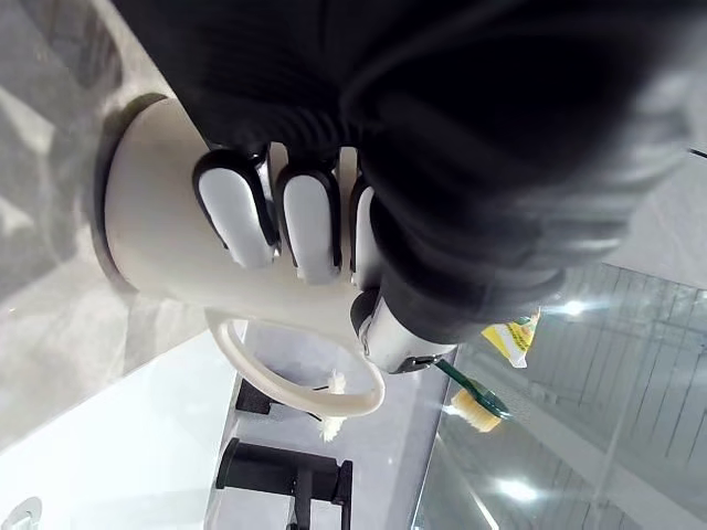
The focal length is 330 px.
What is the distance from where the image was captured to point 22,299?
0.476ft

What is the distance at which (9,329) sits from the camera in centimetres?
14.4

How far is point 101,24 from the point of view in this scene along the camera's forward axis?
13.6cm

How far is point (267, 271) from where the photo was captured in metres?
0.159

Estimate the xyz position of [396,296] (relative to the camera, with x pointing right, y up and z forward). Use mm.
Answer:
(9, -5, 98)

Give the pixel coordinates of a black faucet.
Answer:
[286, 475]

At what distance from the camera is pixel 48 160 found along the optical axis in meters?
0.135

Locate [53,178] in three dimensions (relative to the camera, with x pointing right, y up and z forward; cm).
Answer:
(-13.0, 4.2, 13.9)

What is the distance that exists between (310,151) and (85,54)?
0.119m

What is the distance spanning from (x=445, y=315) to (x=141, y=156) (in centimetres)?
14.8

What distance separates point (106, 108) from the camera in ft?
0.491

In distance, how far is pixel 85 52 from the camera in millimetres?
134

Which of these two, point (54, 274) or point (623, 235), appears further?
point (54, 274)

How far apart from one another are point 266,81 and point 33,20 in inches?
4.27

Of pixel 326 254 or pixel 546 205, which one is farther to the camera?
pixel 326 254

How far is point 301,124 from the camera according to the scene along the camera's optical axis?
0.088 m

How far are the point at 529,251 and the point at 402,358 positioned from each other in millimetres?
63

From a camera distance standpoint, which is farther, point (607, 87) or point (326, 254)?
point (326, 254)

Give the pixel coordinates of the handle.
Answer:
(286, 382)
